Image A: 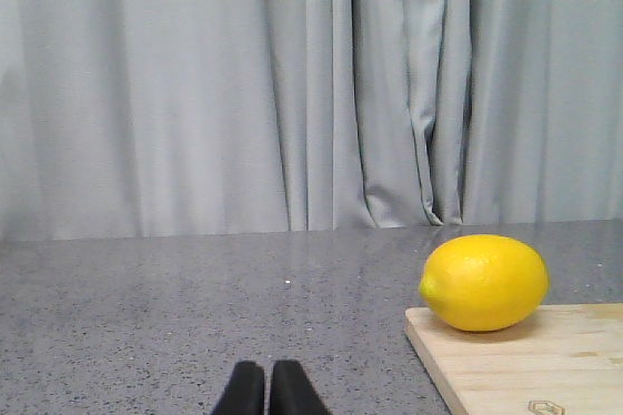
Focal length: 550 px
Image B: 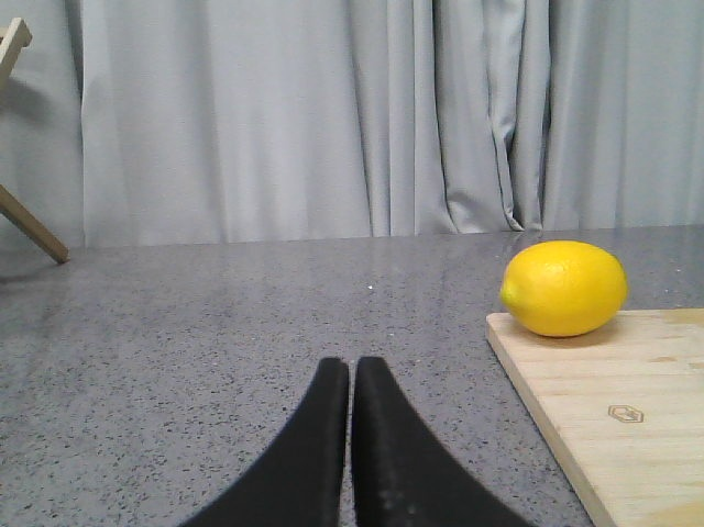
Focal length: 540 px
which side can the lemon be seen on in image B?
right
